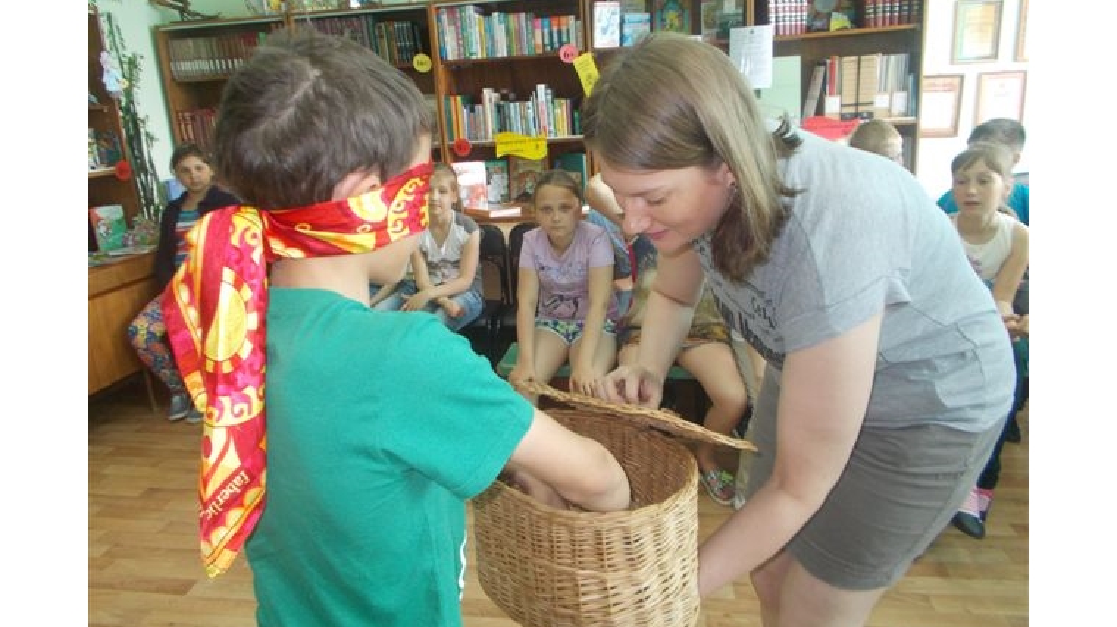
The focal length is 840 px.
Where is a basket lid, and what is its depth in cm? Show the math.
Position in the image: (640, 417)
Endpoints: (516, 385), (757, 450)
Size in the image = sqrt((757 - 516)^2 + (450 - 385)^2) = 250 px
Actual size: about 33.7 cm
Depth = focal length * actual size / size in the image = 840 * 33.7 / 250 = 113.2 cm
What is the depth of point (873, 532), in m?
1.228
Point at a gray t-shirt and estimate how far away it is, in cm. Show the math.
Position in the image: (866, 276)
Endpoints: (784, 174), (1004, 414)
Size in the image = sqrt((1004 - 784)^2 + (414 - 174)^2) = 326 px
Actual size: about 43.2 cm
Depth = focal length * actual size / size in the image = 840 * 43.2 / 326 = 111.3 cm
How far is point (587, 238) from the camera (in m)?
2.630
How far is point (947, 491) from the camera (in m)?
1.209
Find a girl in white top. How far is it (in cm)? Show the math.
Position in the image: (995, 272)
Endpoints: (983, 536), (989, 146)
Size in the image = sqrt((989 - 983)^2 + (536 - 146)^2) = 390 px
Actual size: about 109.1 cm
Depth = focal length * actual size / size in the image = 840 * 109.1 / 390 = 235.0 cm
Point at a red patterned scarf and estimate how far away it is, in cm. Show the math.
Position in the image: (240, 339)
Endpoints: (207, 571), (313, 204)
Size in the image = sqrt((313 - 207)^2 + (571 - 204)^2) = 382 px
Actual size: about 43.2 cm
Depth = focal length * actual size / size in the image = 840 * 43.2 / 382 = 95.0 cm
